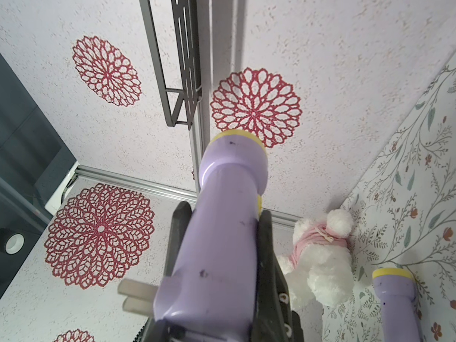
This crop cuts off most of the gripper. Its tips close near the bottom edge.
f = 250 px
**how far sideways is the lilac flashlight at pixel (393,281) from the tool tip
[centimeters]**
Right 24.2 cm

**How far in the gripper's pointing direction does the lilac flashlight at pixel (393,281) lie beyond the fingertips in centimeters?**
About 18.8 cm

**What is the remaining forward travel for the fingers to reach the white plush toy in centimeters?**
About 28.8 cm

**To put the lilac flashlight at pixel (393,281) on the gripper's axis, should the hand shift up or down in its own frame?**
Down

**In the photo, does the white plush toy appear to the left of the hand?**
Nope

